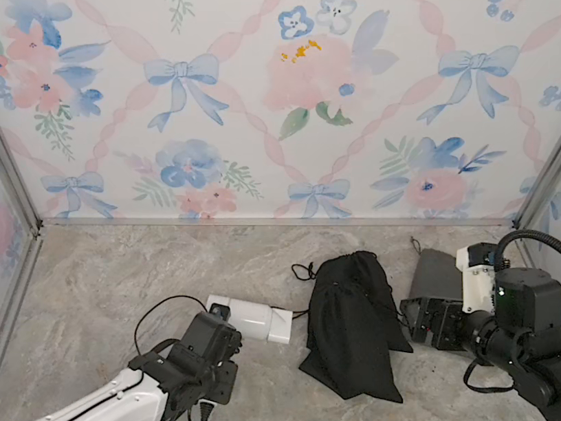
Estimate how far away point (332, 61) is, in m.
0.96
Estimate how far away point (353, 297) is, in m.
0.93
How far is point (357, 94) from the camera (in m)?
1.02
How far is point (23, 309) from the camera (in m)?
1.08
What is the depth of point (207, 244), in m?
1.19
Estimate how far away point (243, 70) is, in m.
0.97
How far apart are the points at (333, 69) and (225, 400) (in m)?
0.64
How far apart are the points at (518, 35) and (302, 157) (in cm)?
45.2
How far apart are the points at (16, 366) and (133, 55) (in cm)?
62.7
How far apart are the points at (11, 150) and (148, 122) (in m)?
0.31
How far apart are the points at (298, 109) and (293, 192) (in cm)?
21.4
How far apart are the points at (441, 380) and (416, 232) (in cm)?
38.7
